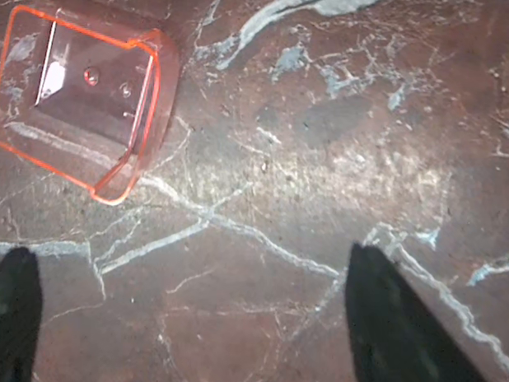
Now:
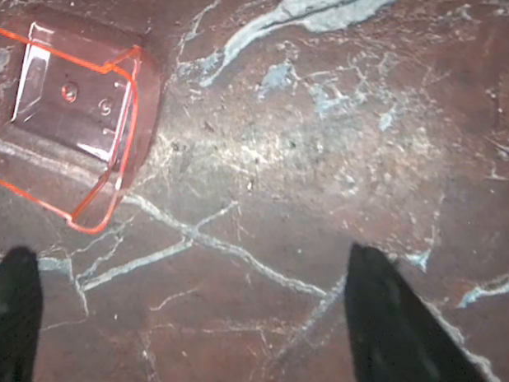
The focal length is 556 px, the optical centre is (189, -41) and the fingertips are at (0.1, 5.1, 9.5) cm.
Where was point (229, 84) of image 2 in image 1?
[244, 67]
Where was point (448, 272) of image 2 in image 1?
[457, 249]
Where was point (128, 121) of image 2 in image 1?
[148, 103]
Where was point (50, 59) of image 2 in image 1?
[73, 45]
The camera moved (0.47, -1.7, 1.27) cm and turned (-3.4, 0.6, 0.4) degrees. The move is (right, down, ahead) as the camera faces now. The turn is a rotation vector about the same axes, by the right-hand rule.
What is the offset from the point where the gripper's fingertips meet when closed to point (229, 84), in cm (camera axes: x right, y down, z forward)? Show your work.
In image 1: (244, 67)
Lens distortion: small
Corrected for the turn = (244, 67) rotated by (3.4, -0.6, -0.4) degrees = (238, 33)
Disparity in y = 33 - 84 = -51 px
Pixels from centre = 33 - (-41) = 74 px
Depth = (focal length · move down - pixels from centre · move ahead) / disparity = (556 · (-1.7) - 74 · 1.27) / (-51) = (-945.2 - 93.98) / (-51) = -1039.18 / (-51) = 20.4 cm
Right of the camera ≈ 1.4 cm
Down from the camera ≈ 4.3 cm
Offset = (right, down, depth) - fingertips = (1.4, 4.3, 20.4) - (0.1, 5.1, 9.5) = (1.3, -0.8, 10.9) cm
Between the fingers? no
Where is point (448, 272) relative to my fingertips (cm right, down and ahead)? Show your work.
In image 1: (457, 249)
Lens distortion: small
Corrected for the turn = (457, 249) rotated by (3.4, -0.6, -0.4) degrees = (444, 205)
Disparity in y = 205 - 272 = -67 px
Pixels from centre = 205 - (-41) = 246 px
Depth = (focal length · move down - pixels from centre · move ahead) / disparity = (556 · (-1.7) - 246 · 1.27) / (-67) = (-945.2 - 312.42) / (-67) = -1257.62 / (-67) = 18.8 cm
Right of the camera ≈ 8.8 cm
Down from the camera ≈ 9.9 cm
Offset = (right, down, depth) - fingertips = (8.8, 9.9, 18.8) - (0.1, 5.1, 9.5) = (8.7, 4.8, 9.3) cm
Between the fingers? no
